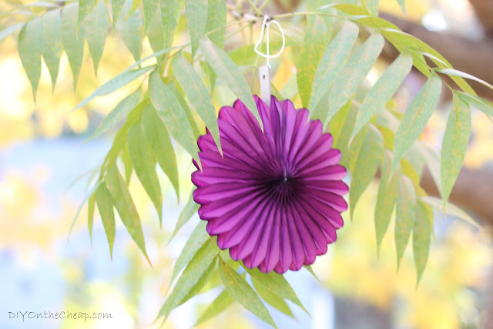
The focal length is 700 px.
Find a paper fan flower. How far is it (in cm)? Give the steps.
Pixel: (270, 186)
Edge pixels: (255, 95), (293, 270)
Size in pixels = √((293 − 255)² + (270 − 95)²) = 179 px
True size ≈ 15.0 cm
Depth = focal length × true size / size in pixels = 700 × 15.0 / 179 = 58.7 cm
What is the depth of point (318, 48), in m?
0.595
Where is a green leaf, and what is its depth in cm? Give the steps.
Pixel: (454, 145)
Edge pixels: (444, 209), (462, 100)
Size in pixels = √((462 − 444)² + (209 − 100)²) = 110 px
True size ≈ 8.6 cm
Depth = focal length × true size / size in pixels = 700 × 8.6 / 110 = 54.7 cm
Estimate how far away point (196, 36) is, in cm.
55.4
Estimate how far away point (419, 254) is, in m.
0.692
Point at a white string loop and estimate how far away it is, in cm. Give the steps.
Pixel: (259, 41)
Edge pixels: (268, 17), (268, 66)
Size in pixels = 66 − 17 = 49 px
True size ≈ 4.7 cm
Depth = focal length × true size / size in pixels = 700 × 4.7 / 49 = 67.1 cm
